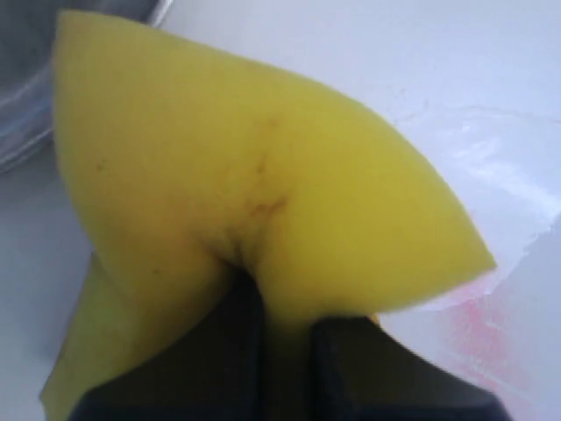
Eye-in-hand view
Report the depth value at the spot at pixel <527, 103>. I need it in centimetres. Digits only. 14.7
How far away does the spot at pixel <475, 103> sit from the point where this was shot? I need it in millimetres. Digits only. 146
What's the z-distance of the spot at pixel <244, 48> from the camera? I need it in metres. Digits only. 0.139
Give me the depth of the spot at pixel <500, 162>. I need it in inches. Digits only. 5.9
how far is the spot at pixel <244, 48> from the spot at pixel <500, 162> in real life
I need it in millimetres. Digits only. 95
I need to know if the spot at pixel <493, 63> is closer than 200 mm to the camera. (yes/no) Yes.
